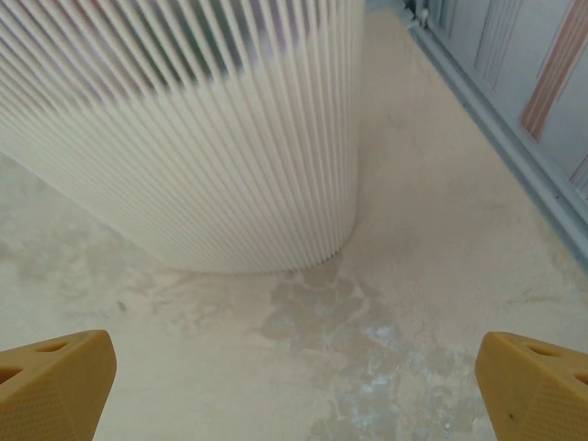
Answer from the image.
Out of the spot at column 416, row 403 and the spot at column 73, row 288, the one further from the camera is the spot at column 73, row 288.
Of the spot at column 554, row 410 and the spot at column 454, row 276, nearest the camera position is the spot at column 554, row 410.
Measured from the camera, the spot at column 448, row 194 is 31.4 cm away.
The estimated distance from the spot at column 448, row 194 to the spot at column 554, row 410 is 26.7 cm.
The spot at column 569, row 130 and the spot at column 454, row 276 sit about 19.1 cm from each other.
The spot at column 387, row 410 sits 23.7 cm from the camera.
The distance from the camera to the spot at column 569, row 130 is 33.1 cm.
